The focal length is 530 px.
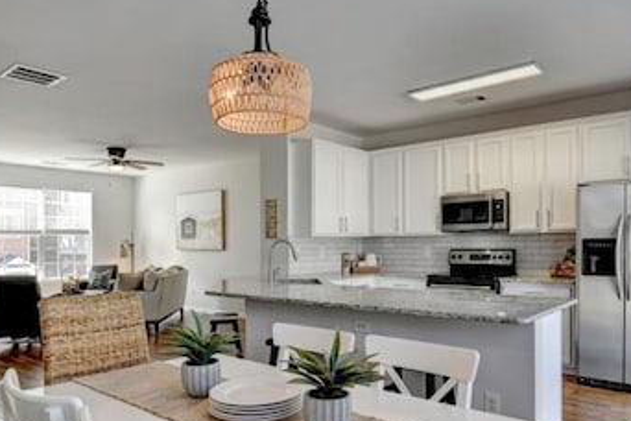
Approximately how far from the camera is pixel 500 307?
8.97 ft

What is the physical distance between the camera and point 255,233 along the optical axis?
8548 millimetres

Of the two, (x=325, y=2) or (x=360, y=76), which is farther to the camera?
(x=360, y=76)

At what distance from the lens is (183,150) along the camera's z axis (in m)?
7.75

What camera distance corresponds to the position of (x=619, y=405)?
3.98 m

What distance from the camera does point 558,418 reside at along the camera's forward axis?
113 inches

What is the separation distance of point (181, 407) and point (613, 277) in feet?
13.1

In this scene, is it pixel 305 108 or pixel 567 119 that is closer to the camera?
pixel 305 108

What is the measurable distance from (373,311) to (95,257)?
805 cm

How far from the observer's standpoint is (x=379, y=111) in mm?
5623

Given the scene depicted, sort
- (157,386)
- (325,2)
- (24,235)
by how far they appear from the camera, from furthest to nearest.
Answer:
(24,235), (325,2), (157,386)

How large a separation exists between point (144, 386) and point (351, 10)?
95.5 inches

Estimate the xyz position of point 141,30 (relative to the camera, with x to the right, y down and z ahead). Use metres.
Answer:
(-1.15, -1.18, 3.47)

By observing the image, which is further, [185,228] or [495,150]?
[185,228]

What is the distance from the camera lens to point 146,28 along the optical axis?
3446 millimetres

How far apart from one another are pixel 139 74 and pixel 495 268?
3956 mm

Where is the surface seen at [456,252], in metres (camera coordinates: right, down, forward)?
(1.54, 0.46, 5.87)

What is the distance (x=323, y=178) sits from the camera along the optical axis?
226 inches

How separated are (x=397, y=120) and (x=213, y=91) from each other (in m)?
4.35

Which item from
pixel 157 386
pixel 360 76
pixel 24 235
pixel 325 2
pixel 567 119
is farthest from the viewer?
pixel 24 235

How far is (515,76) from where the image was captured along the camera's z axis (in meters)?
4.42

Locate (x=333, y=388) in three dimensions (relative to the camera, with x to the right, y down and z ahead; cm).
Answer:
(5, 49, 144)

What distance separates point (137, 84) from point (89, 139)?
103 inches
